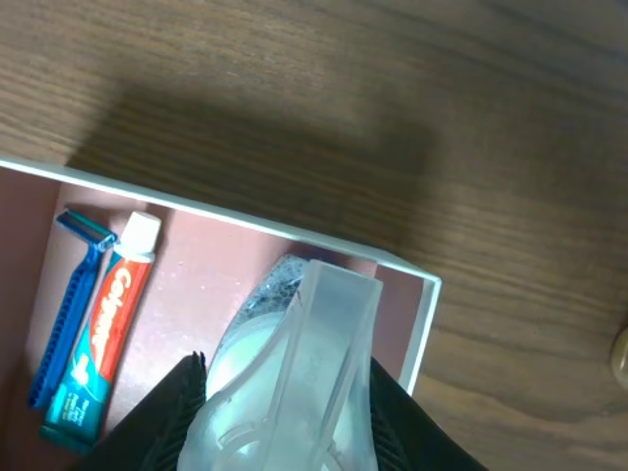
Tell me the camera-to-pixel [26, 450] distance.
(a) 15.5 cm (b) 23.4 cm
(b)

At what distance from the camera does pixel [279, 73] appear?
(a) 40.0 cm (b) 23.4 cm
(b)

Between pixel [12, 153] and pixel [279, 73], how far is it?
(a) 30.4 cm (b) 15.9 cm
(b)

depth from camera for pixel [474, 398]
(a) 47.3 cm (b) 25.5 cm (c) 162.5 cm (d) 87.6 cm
(b)

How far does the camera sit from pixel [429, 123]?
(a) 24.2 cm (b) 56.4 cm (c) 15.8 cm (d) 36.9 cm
(a)

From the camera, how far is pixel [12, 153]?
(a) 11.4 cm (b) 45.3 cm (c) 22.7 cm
(c)

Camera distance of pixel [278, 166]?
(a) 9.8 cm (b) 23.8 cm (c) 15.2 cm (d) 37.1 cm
(b)

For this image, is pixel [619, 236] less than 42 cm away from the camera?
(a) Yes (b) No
(a)

